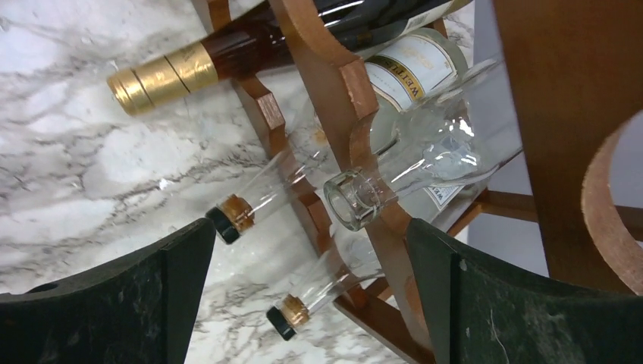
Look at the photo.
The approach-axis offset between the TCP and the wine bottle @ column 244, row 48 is 135 millimeters.
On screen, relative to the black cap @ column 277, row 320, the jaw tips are higher.
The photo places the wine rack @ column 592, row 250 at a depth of 98 millimeters.
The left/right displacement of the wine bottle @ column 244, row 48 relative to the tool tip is 49 millimeters left.
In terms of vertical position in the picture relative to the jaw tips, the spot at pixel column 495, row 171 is further up.
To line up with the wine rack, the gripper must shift right.
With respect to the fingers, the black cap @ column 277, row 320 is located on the left.
